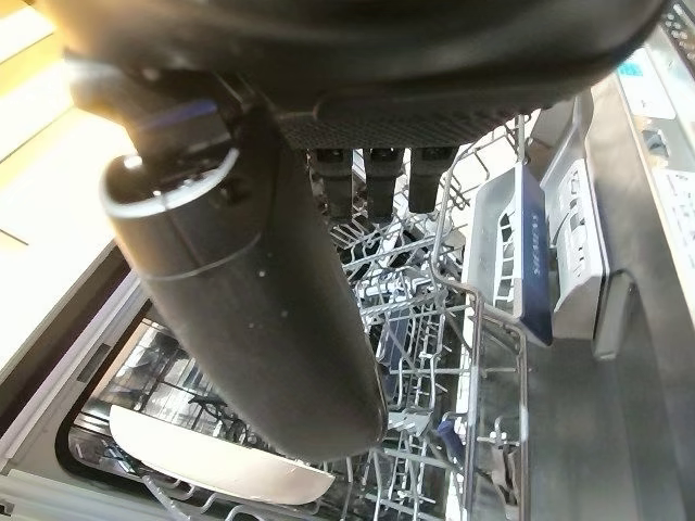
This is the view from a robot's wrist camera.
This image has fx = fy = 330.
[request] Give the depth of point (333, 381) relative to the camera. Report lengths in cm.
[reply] 7.3 cm
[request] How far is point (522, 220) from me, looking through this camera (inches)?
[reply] 11.0 in
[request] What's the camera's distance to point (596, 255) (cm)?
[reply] 21.9 cm
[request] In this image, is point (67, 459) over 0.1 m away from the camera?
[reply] Yes
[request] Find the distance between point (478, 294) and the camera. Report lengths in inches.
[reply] 8.1 in
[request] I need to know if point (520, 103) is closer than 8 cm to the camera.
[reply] Yes
